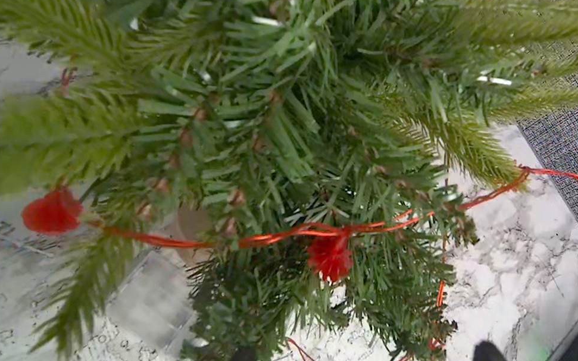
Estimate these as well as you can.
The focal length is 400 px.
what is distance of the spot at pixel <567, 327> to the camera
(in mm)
503 mm
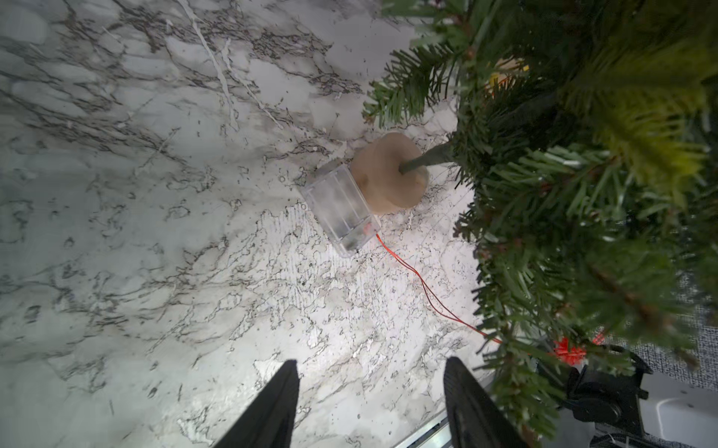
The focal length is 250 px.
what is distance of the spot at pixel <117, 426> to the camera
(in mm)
159 mm
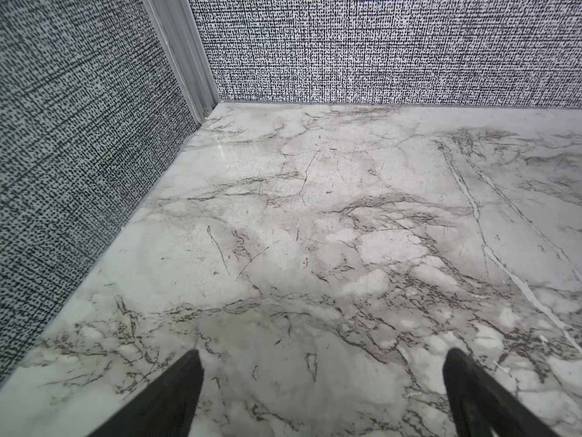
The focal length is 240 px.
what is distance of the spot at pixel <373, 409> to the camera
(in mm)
141 mm
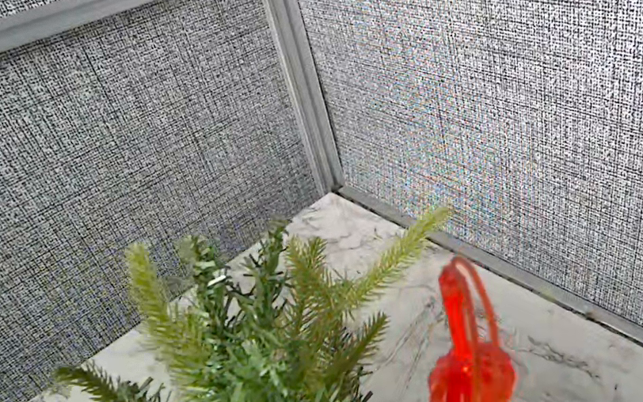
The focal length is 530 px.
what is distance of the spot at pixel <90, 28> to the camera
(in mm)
788 mm
